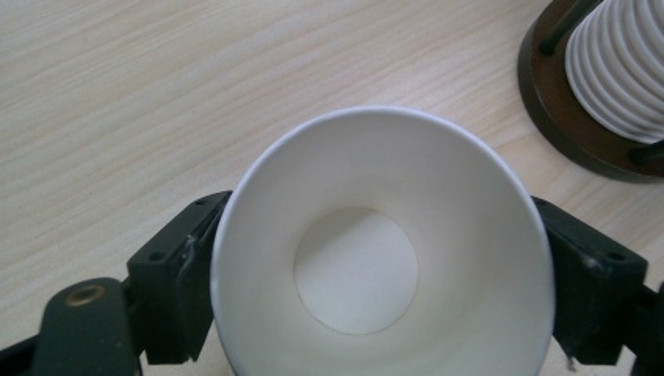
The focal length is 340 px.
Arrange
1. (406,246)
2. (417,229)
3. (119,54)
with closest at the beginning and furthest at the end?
(417,229), (406,246), (119,54)

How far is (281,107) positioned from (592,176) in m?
0.154

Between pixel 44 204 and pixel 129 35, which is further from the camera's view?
pixel 129 35

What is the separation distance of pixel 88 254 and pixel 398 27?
0.185 metres

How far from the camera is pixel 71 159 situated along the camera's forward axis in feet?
0.519

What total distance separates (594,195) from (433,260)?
9.8 centimetres

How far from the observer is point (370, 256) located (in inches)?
5.91

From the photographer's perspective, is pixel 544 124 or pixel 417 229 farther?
pixel 544 124

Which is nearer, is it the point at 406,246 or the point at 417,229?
the point at 417,229

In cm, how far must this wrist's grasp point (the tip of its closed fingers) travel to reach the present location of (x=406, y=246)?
4.7

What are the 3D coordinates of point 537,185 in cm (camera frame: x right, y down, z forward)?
(9.7, -0.1, 16.0)

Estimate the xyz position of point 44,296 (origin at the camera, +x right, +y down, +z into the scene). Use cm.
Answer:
(-12.3, 4.6, 14.4)

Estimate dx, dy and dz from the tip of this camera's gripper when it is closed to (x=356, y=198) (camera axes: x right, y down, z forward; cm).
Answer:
(0.0, -0.4, 1.8)

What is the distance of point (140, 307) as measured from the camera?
2.45 inches

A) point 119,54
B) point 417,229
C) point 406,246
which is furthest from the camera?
point 119,54

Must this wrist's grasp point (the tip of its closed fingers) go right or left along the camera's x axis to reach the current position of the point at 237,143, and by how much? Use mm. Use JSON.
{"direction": "left", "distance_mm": 55}

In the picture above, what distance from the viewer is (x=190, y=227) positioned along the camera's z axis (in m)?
0.073

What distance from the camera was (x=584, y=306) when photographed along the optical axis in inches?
2.49

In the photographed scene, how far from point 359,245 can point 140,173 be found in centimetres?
10.7

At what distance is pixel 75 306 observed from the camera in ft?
0.187

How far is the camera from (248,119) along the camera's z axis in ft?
0.543

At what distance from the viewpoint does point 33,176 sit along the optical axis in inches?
6.14

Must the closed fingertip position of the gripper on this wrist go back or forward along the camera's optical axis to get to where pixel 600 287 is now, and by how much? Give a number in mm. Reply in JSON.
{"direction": "back", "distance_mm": 54}

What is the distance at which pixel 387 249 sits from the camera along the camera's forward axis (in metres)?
0.150

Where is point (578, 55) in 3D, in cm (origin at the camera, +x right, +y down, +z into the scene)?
(11.1, -6.0, 15.2)

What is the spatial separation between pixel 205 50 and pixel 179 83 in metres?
0.022

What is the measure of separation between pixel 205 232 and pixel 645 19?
0.534ft
